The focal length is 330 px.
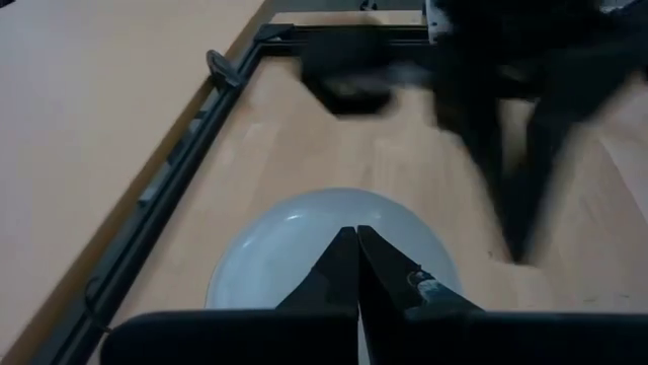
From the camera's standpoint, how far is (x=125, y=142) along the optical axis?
0.44 metres

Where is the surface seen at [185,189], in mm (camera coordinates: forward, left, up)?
(378, 163, -4)

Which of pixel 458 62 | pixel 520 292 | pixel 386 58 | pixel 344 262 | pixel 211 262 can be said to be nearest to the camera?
pixel 344 262

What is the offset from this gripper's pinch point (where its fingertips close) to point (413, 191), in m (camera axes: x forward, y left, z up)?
(0.241, -0.083, 0.013)

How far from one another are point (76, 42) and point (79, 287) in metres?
0.59

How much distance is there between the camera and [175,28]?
0.67 meters

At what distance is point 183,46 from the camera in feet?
2.02

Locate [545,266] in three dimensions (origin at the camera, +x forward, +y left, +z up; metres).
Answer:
(0.284, -0.192, -0.070)

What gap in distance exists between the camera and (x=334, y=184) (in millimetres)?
365

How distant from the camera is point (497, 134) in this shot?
13.2 centimetres

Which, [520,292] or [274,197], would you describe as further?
[274,197]

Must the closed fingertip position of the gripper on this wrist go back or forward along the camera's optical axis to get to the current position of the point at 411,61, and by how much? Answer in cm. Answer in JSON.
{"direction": "forward", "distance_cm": 3.8}

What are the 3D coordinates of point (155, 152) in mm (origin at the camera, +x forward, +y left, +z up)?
(427, 224, 43)

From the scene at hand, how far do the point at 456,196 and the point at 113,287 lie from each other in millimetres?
338

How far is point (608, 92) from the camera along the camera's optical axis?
12.0cm

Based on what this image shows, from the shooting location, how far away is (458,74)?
134 millimetres

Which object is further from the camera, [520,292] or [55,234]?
[55,234]

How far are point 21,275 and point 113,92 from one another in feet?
1.05

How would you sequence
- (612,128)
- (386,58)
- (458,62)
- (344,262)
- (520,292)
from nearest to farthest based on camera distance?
(344,262)
(458,62)
(386,58)
(520,292)
(612,128)

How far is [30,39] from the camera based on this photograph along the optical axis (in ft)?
2.28

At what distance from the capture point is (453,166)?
0.37 metres

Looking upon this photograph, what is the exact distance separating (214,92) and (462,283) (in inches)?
18.03

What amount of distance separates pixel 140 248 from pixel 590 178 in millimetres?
465

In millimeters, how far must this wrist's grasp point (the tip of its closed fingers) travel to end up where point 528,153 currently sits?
78

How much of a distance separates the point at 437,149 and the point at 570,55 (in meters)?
0.27

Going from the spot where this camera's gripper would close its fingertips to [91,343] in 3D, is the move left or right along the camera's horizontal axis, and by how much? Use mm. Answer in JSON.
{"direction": "left", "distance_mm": 204}

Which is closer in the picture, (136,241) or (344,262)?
(344,262)
